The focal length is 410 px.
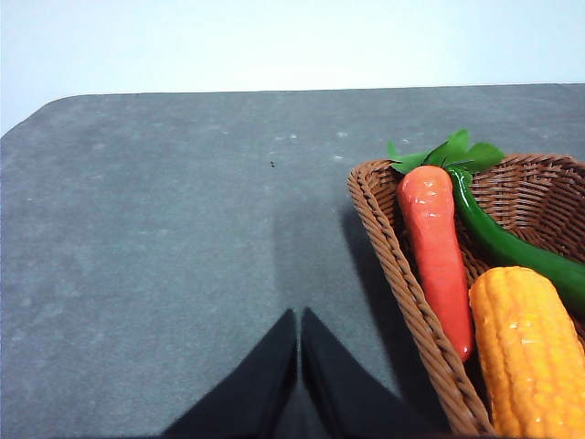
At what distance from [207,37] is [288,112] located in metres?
0.184

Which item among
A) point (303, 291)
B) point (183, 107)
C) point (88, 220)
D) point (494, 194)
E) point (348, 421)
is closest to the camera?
point (348, 421)

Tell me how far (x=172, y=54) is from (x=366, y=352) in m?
0.596

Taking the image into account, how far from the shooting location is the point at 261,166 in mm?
475

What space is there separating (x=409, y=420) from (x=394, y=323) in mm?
215

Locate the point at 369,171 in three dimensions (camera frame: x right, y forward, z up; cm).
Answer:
(5.1, 32.4, 3.7)

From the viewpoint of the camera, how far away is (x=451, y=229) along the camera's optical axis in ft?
0.926

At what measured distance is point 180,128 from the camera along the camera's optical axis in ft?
1.873

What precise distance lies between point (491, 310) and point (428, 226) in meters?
0.076

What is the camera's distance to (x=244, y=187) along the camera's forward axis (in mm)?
433

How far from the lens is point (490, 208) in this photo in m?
0.351

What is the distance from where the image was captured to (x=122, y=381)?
241 millimetres

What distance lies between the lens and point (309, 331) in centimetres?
11.0

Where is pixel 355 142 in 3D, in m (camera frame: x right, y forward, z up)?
(0.066, 0.535, 0.099)

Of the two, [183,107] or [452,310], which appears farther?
[183,107]

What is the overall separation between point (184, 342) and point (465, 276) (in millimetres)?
183

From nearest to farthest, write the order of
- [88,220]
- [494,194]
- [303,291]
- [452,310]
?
[452,310] → [303,291] → [494,194] → [88,220]

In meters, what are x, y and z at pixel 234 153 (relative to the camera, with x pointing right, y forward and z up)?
(-0.085, 0.504, 0.080)

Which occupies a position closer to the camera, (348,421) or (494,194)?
(348,421)

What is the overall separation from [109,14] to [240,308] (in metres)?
0.564

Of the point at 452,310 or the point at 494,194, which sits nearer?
the point at 452,310

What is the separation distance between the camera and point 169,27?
650mm

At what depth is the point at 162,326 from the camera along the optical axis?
27.6 cm
